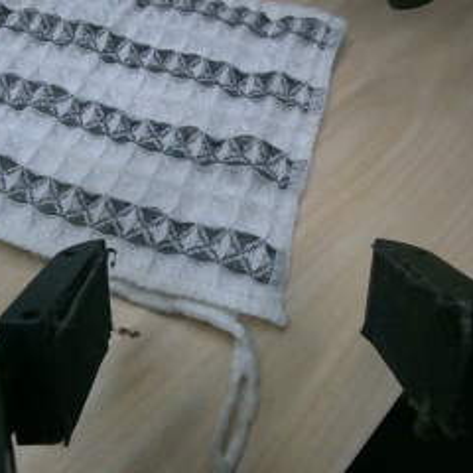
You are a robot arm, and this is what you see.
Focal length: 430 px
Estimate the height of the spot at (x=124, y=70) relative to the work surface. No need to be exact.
The spot at (x=124, y=70) is 0 cm above the work surface.

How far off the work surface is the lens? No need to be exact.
The camera is 12 cm above the work surface.

